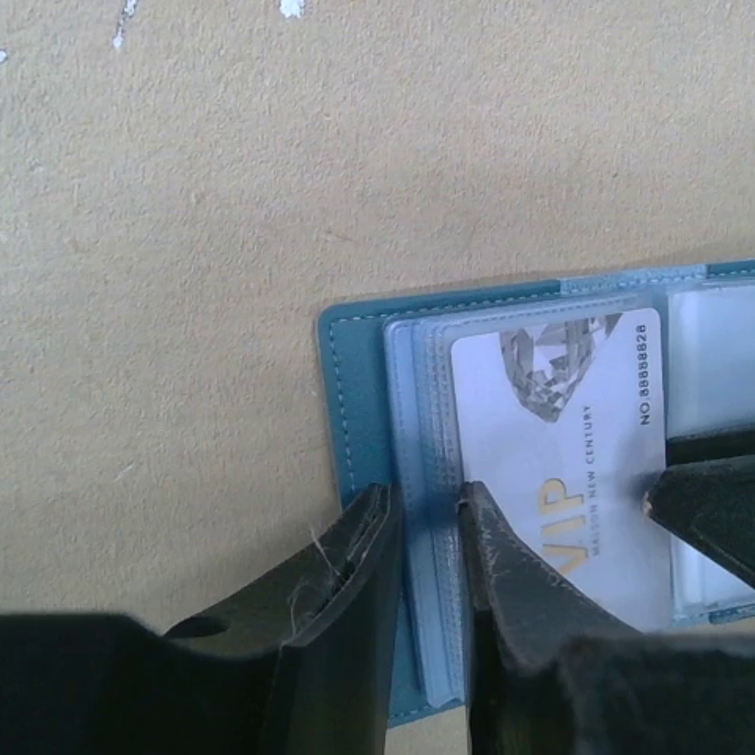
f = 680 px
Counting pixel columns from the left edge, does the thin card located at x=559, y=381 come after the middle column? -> yes
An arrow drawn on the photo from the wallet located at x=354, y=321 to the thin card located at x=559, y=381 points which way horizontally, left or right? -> right
